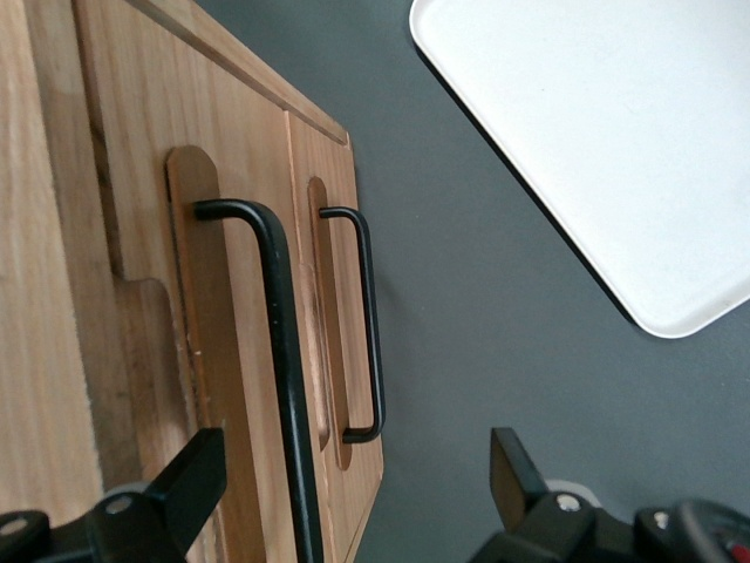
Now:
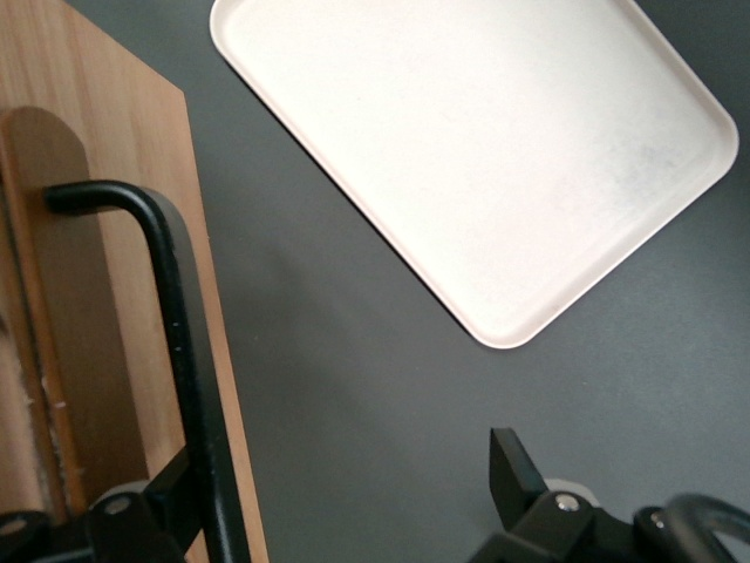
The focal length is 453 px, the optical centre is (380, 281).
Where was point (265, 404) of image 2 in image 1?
[426, 369]
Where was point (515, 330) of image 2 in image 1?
[679, 321]
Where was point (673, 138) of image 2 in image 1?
out of view
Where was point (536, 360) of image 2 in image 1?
[697, 352]
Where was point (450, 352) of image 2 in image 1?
[610, 337]
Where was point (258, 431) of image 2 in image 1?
[417, 392]
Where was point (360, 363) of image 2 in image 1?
[519, 339]
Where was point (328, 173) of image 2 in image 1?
[509, 159]
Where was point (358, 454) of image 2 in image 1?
[508, 423]
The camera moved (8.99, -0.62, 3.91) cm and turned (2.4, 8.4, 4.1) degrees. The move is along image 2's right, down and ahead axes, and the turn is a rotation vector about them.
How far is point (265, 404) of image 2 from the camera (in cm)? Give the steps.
Same point in image 1: (426, 369)
Lens distortion: small
Without the rotation = (426, 369) rotated by (-2.4, -8.4, -4.1) degrees = (366, 387)
Disparity in x = 366 − 265 = 101 px
Pixels from centre = 366 − 380 = -14 px
Depth = (focal length × move right − pixels from centre × move ahead) ÷ disparity = (453 × 8.99 − (-14) × 3.91) ÷ 101 = (4072.47 − (-54.74)) ÷ 101 = 4127.21 ÷ 101 = 40.9 cm
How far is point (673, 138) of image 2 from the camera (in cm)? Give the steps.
Same point in image 1: out of view, so can't triangulate
Depth ≈ 36.7 cm
